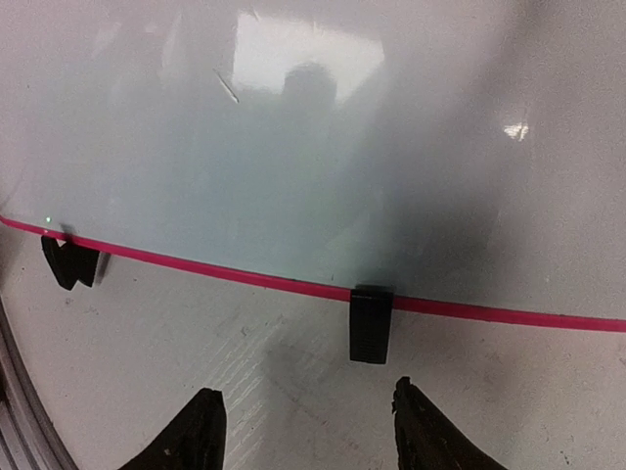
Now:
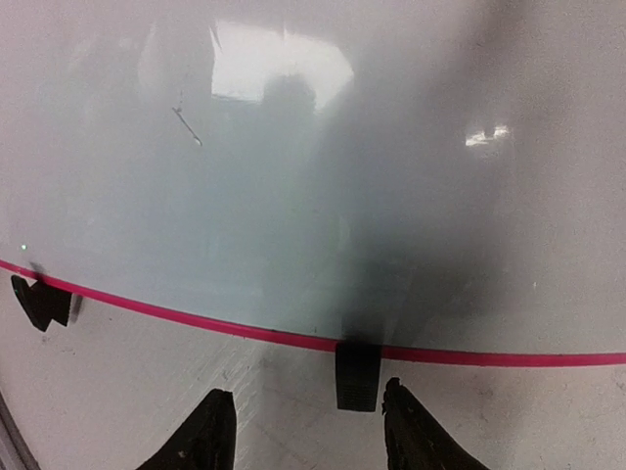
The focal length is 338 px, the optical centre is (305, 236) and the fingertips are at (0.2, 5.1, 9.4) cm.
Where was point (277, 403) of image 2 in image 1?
[292, 358]
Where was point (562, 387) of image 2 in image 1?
[566, 352]
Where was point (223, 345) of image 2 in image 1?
[243, 301]
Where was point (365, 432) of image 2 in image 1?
[375, 388]
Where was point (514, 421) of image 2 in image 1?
[520, 386]
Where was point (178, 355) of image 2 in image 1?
[199, 312]
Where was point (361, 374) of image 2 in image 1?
[373, 324]
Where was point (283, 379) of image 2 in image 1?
[299, 334]
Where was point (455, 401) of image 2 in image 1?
[462, 360]
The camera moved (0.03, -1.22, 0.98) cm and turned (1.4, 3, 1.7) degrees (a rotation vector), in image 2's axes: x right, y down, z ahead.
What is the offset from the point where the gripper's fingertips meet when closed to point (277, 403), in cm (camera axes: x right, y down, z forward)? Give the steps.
In image 1: (292, 358)
Lens distortion: too large to triangulate
Depth by eye ≈ 12.3 cm
Right of the camera ≈ -1.1 cm
Down from the camera ≈ 6.7 cm
Offset = (right, down, depth) - fingertips = (-1.1, 6.7, 12.3) - (0.2, 5.1, 9.4) = (-1.3, 1.6, 2.9) cm
Is that point where the fingertips would close? no
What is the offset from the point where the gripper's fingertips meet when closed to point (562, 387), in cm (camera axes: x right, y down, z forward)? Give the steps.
In image 1: (566, 352)
Lens distortion: too large to triangulate
Depth by eye ≈ 10.1 cm
Right of the camera ≈ 10.6 cm
Down from the camera ≈ 6.2 cm
Offset = (right, down, depth) - fingertips = (10.6, 6.2, 10.1) - (0.2, 5.1, 9.4) = (10.4, 1.1, 0.7) cm
Is that point where the fingertips would close? no
